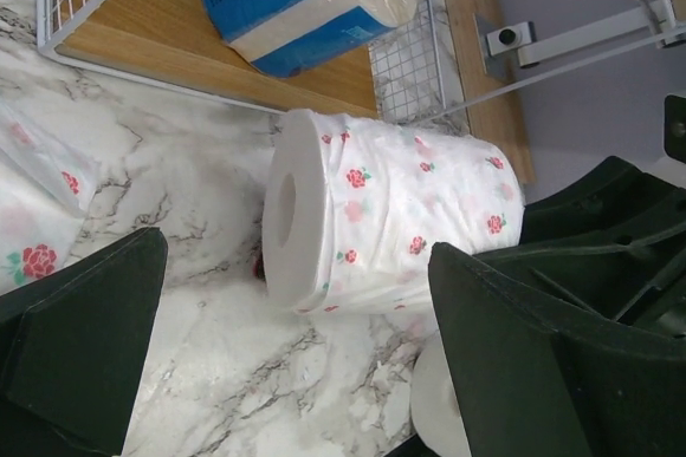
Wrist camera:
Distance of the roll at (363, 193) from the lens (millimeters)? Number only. 216
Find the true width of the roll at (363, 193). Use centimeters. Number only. 13.9
